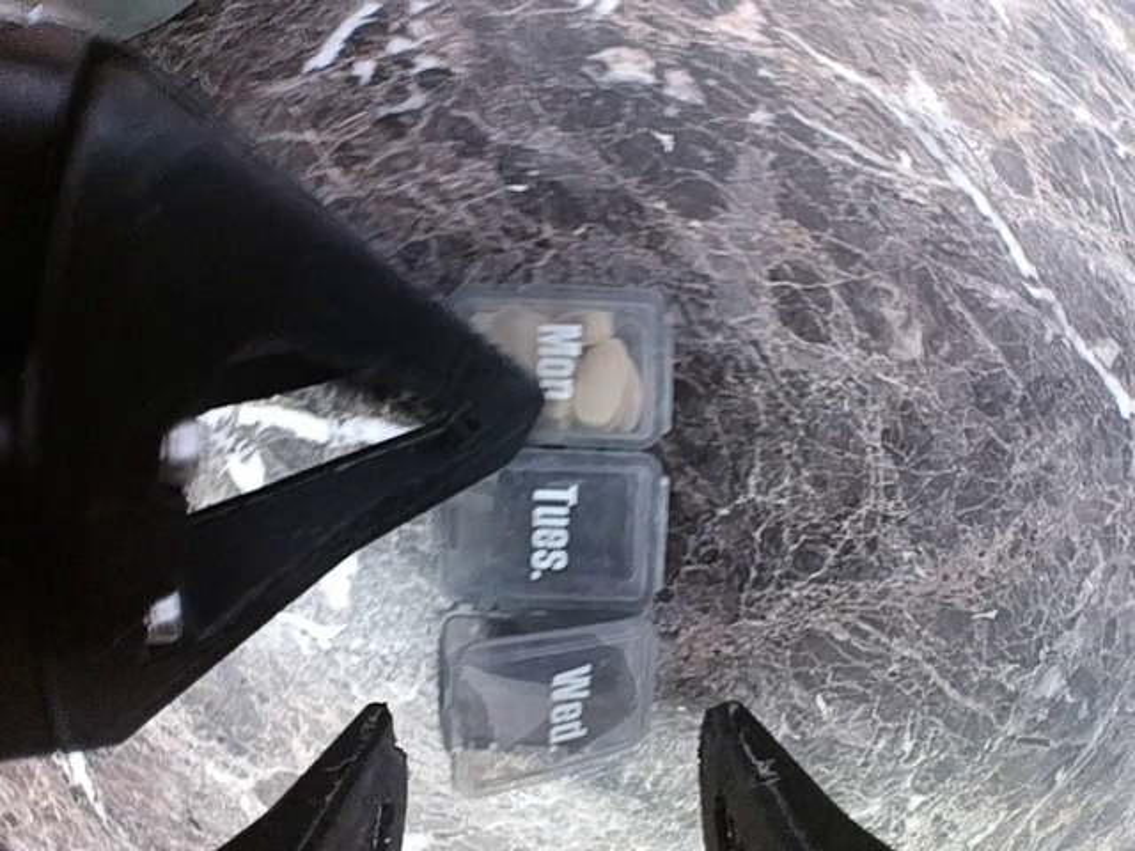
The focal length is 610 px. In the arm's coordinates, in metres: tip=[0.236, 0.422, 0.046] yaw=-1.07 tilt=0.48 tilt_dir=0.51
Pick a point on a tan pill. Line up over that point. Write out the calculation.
Tan pill: pixel (605, 367)
Where the gripper would land: (555, 670)
Offset right in the image: about 0.010 m
Offset up in the image: about 0.063 m
Image right, in the arm's axes = (cos(yaw), sin(yaw)) = (cos(-1.07), sin(-1.07)) = (0.480, -0.877)
Image up, in the arm's axes = (-sin(yaw), cos(yaw)) = (0.877, 0.480)
Move = offset right * image right + offset up * image up = 0.010 * (0.480, -0.877) + 0.063 * (0.877, 0.480) = (0.060, 0.021) m
New position = tip + move = (0.236, 0.422) + (0.060, 0.021) = (0.296, 0.443) m
Distance to move = sqrt(0.060^2 + 0.021^2) = 0.064 m
Lined up before moving (within 0.02 m)? 0.064 >= 0.02, so no
